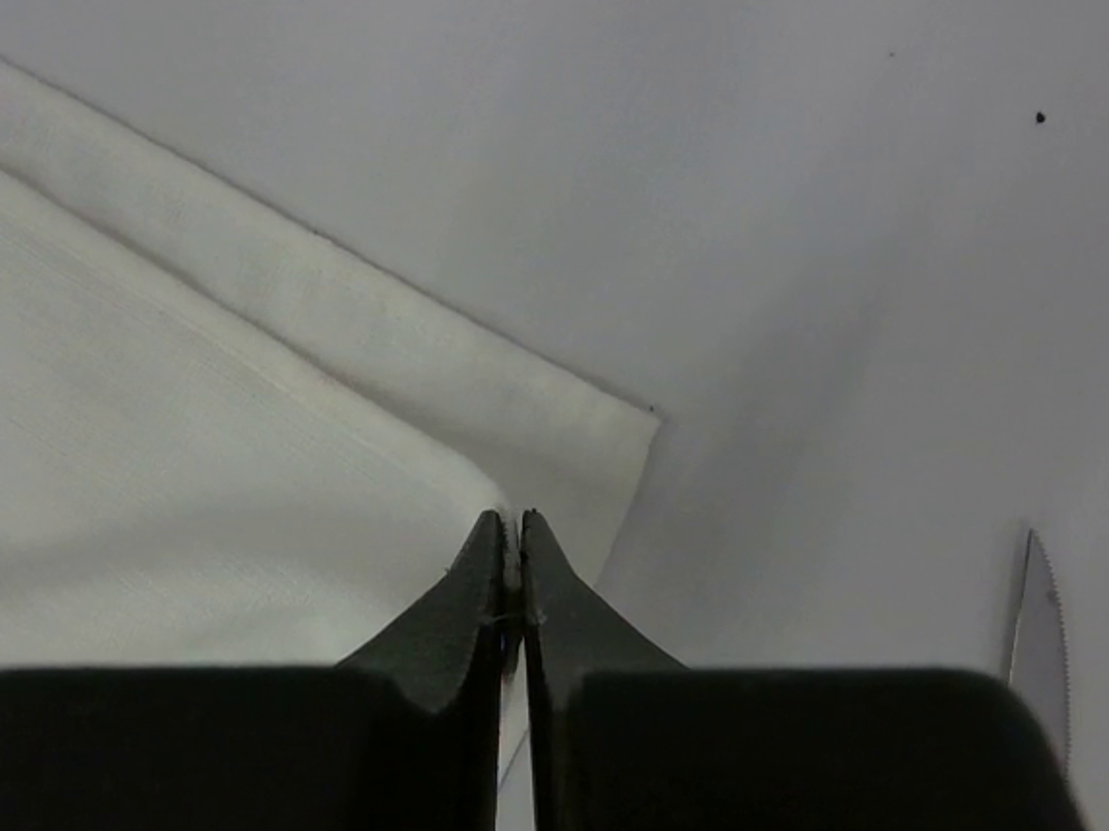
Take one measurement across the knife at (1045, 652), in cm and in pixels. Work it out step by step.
Actual size ≈ 1.4 cm
Endpoints: (1008, 652), (1067, 652)
Size in the image = 1067 − 1008 = 59 px
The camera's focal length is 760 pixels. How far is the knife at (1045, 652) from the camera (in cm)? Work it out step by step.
Depth = focal length × actual size / size in the image = 760 × 1.4 / 59 = 18.0 cm
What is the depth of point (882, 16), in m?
0.170
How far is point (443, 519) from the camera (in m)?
0.181
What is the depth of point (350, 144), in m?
0.178
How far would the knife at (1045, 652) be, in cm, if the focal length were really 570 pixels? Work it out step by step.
Depth = focal length × actual size / size in the image = 570 × 1.4 / 59 = 13.5 cm
